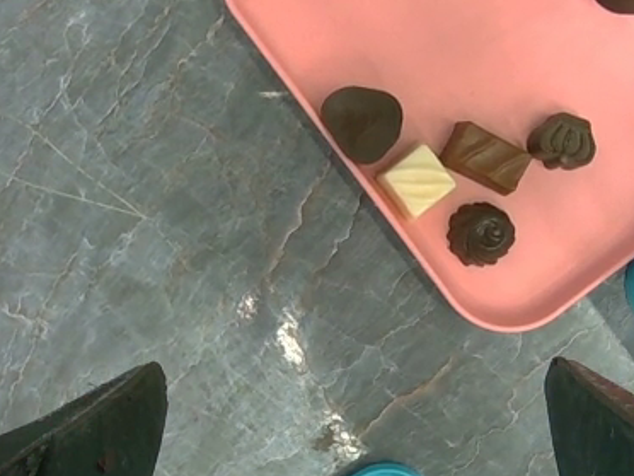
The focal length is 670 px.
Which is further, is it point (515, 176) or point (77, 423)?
point (515, 176)

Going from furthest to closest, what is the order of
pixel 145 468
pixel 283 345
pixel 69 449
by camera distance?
pixel 283 345 → pixel 145 468 → pixel 69 449

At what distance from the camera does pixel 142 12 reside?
1.000 ft

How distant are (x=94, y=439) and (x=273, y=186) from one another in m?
0.20

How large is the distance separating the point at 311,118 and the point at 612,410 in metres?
0.22

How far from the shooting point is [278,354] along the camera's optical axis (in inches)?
12.08

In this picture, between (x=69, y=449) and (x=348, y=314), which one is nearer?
(x=69, y=449)

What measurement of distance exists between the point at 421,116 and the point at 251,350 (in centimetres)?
13.0

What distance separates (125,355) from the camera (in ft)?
1.01

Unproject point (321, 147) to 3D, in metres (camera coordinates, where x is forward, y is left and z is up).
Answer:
(0.304, -0.002, 0.040)

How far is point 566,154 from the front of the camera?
284 millimetres

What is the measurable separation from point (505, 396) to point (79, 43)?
249mm

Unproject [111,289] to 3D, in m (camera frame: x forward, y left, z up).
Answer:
(0.309, 0.093, -0.024)

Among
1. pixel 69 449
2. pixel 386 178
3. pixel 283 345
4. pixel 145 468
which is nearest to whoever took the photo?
pixel 69 449

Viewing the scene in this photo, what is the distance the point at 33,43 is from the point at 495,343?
0.25m

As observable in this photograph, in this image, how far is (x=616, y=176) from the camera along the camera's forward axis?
0.30 metres

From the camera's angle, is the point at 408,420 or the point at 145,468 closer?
the point at 145,468

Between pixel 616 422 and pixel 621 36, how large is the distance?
244 mm

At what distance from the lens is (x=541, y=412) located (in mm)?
304

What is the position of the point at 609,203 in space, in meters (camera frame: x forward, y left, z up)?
(0.298, -0.133, 0.016)

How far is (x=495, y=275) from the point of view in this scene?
30.0 cm

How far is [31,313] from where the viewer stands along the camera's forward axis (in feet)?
1.02

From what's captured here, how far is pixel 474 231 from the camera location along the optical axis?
0.931ft
